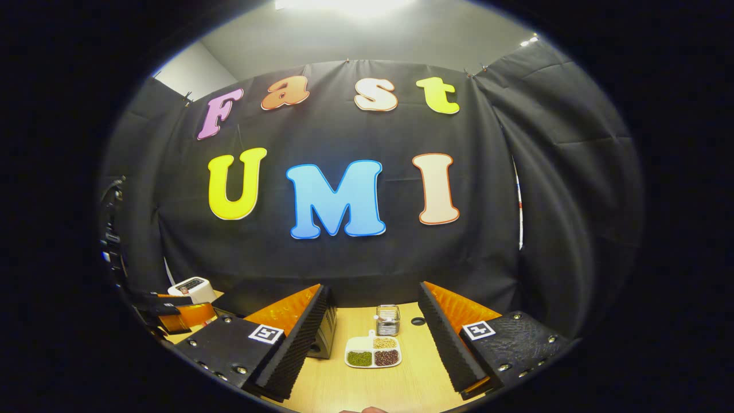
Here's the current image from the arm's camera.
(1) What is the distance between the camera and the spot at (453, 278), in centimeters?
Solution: 68.9 cm or so.
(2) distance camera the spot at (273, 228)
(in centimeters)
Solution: It's 64.2 cm away.
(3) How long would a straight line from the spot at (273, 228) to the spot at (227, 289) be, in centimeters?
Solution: Roughly 43.7 cm in a straight line.
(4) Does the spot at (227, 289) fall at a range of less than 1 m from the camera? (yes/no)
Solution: Yes.
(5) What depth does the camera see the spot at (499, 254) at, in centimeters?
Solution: 66.9 cm.
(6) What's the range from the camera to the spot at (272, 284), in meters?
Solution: I'd estimate 0.638 m.
